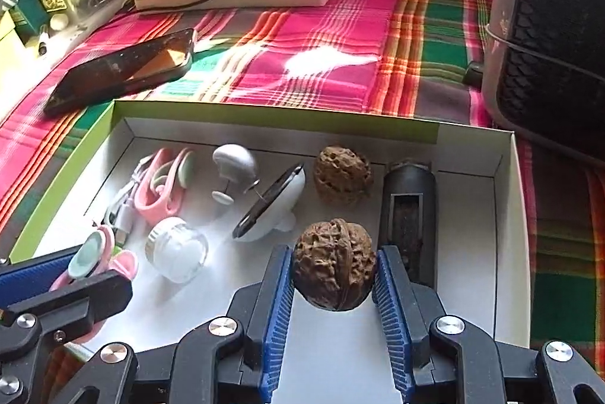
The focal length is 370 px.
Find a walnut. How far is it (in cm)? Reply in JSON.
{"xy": [335, 255], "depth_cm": 10.8}
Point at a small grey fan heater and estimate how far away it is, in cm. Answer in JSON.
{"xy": [595, 19], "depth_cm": 12.7}
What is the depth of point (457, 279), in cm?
15.1
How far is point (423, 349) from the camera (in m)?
0.072
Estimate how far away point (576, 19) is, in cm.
13.4
